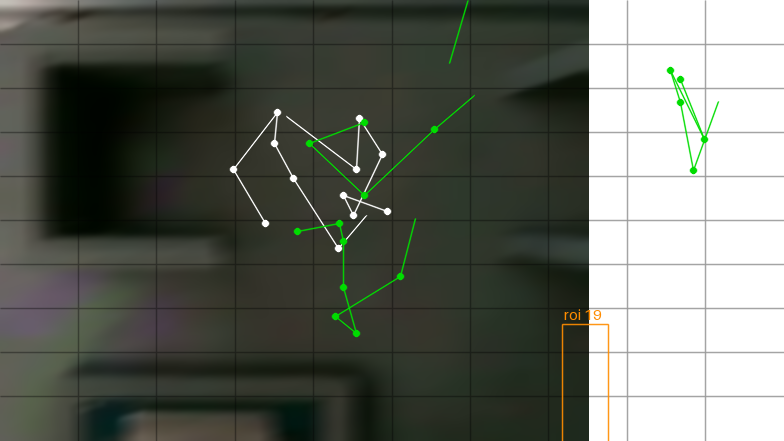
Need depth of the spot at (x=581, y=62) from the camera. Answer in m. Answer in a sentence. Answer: The distance from the camera to the spot at (x=581, y=62) comes out to 0.146 metres.
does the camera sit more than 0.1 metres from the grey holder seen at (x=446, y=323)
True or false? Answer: true
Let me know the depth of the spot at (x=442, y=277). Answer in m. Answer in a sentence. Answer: The range from the camera to the spot at (x=442, y=277) is 0.176 metres.
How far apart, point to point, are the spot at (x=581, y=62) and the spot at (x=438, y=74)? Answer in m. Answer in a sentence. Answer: The segment joining the spot at (x=581, y=62) and the spot at (x=438, y=74) has a length of 0.034 metres.
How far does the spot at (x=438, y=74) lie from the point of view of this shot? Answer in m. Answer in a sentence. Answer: The distance from the camera to the spot at (x=438, y=74) is 0.175 metres.
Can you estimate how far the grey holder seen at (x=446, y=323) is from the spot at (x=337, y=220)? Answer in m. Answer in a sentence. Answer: The real-world distance between the spot at (x=337, y=220) and the grey holder seen at (x=446, y=323) is approximately 0.032 metres.
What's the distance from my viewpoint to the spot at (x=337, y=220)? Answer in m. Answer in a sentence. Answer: The depth of the spot at (x=337, y=220) is 0.172 metres.
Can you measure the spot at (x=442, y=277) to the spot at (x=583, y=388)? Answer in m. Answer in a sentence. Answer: The spot at (x=442, y=277) and the spot at (x=583, y=388) are 0.039 metres apart.
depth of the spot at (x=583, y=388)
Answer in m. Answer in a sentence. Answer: In camera coordinates, the spot at (x=583, y=388) has a depth of 0.181 metres.
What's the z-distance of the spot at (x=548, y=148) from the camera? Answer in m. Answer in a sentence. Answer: The estimated depth of the spot at (x=548, y=148) from the camera is 0.177 metres.
